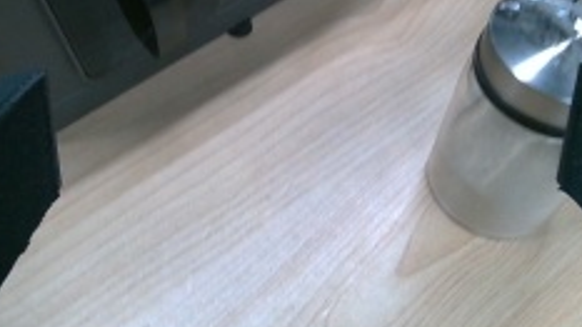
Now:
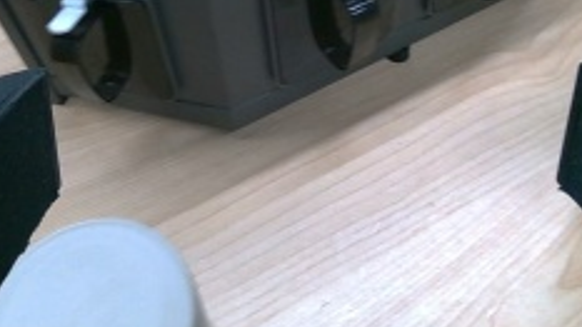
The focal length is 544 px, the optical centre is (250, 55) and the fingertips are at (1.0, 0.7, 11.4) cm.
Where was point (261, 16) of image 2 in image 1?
[37, 6]
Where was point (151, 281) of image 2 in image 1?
out of view
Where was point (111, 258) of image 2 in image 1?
out of view
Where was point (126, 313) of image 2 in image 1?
out of view
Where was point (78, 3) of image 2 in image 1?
out of view
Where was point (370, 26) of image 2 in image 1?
[171, 7]
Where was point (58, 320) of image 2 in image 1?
out of view
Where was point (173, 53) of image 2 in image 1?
out of view
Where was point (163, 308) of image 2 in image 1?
out of view
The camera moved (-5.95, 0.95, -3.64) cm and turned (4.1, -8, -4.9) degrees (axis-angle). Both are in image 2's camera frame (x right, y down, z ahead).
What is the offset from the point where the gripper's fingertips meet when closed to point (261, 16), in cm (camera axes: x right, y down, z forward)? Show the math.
Match in image 1: (37, 6)
Lens distortion: small
Without the rotation = (37, 6) rotated by (-4.1, 8, 4.9) degrees = (124, 32)
Parallax in x = 124 - 261 = -137 px
Pixels from centre = 124 - 250 = -126 px
Depth = (focal length * move right - pixels from centre * move ahead) / parallax = (544 * (-5.95) - (-126) * (-3.64)) / (-137) = (-3236.8 - 458.64) / (-137) = -3695.44 / (-137) = 27.0 cm
Right of the camera = (x - centre x) * depth / focal length = (261 - 250) * 27.0 / 544 = 0.5 cm
Down from the camera = (y - centre y) * depth / focal length = (16 - 55) * 27.0 / 544 = -1.9 cm
Offset = (right, down, depth) - fingertips = (0.5, -1.9, 27.0) - (1.0, 0.7, 11.4) = (-0.5, -2.6, 15.6) cm
If I closed now, would that point be between the fingertips? no
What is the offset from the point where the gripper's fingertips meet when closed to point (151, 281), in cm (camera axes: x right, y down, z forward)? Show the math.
Match in image 1: out of view, so can't triangulate
Estimated depth ~ 14.1 cm
Right of the camera = (x - centre x) * depth / focal length = (151 - 250) * 14.1 / 544 = -2.6 cm
Down from the camera = (y - centre y) * depth / focal length = (281 - 55) * 14.1 / 544 = 5.9 cm
Offset = (right, down, depth) - fingertips = (-2.6, 5.9, 14.1) - (1.0, 0.7, 11.4) = (-3.6, 5.2, 2.7) cm
If I closed now, would that point be between the fingertips? no
